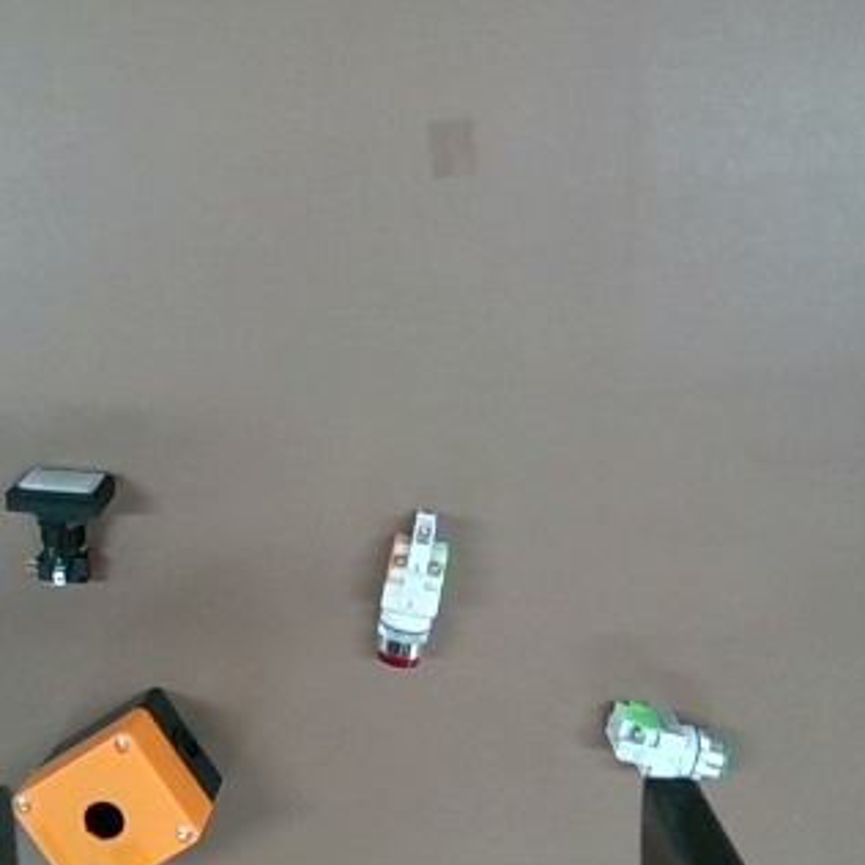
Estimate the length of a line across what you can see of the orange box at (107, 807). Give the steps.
True size ≈ 9.4 cm
Opposite edges: (43, 851), (197, 748)
Size in the image = √((197 − 43)² + (851 − 748)²) = 185 px
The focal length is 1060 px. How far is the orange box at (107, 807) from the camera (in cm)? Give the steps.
Distance = focal length × true size / size in the image = 1060 × 9.4 / 185 = 53.9 cm
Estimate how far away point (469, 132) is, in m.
0.56
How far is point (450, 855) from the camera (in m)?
0.62
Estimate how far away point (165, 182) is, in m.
0.57
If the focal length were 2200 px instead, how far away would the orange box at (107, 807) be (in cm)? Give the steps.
Distance = focal length × true size / size in the image = 2200 × 9.4 / 185 = 111.8 cm
